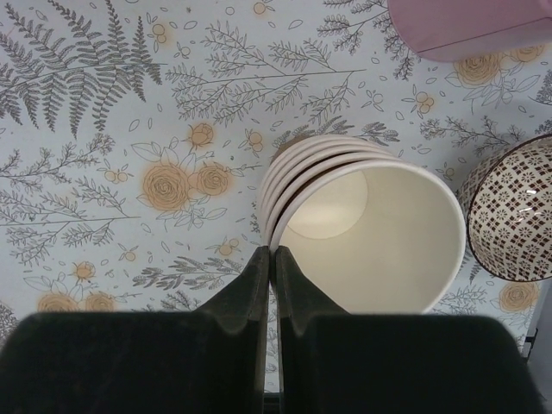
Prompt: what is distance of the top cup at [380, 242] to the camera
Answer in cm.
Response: Looks like 20.9 cm.

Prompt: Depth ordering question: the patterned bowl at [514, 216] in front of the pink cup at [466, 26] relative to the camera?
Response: nope

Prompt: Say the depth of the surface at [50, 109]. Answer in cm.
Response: The depth is 27.1 cm.

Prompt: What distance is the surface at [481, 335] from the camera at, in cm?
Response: The camera is 3.3 cm from the surface at [481, 335].

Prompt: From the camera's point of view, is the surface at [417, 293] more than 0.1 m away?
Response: yep

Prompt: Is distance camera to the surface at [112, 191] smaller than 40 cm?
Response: yep

